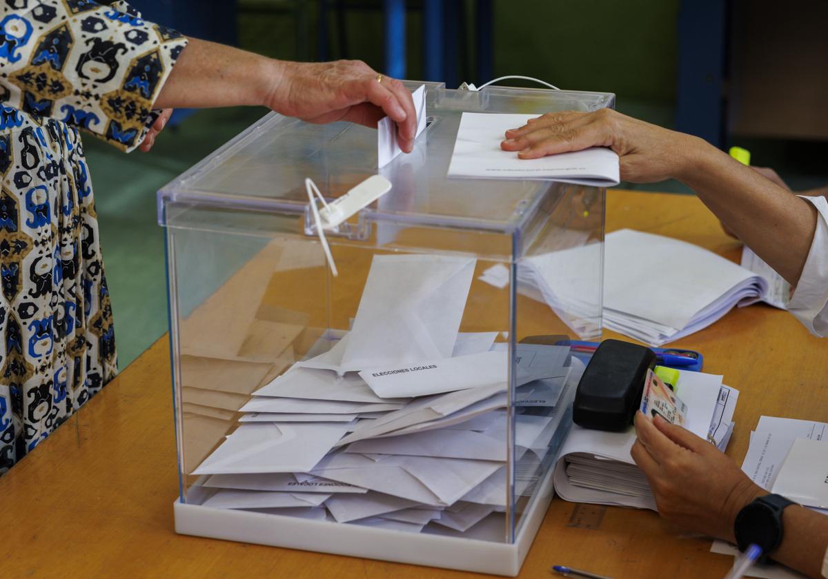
Going straight from the white cable tie at (319,222) to the wristwatch at (761,524) covers 0.45 meters.
The white paper document at (404,313) lies at a distance from the ballot box lid at (353,160) of about 0.16 meters.
The distance between the camera and the white paper document at (404,313) comes out to 1.45 meters.
The distance between the lens and the white cable tie at (319,222) is 1.25 meters.
The photo places the wristwatch at (761,524) at a depth of 1.28 meters.
Relative to the camera, the surface at (68,338) sits at a depth of 1.66 meters.
The distance between the lens and the ballot box lid at (353,160) is 1.39 meters.
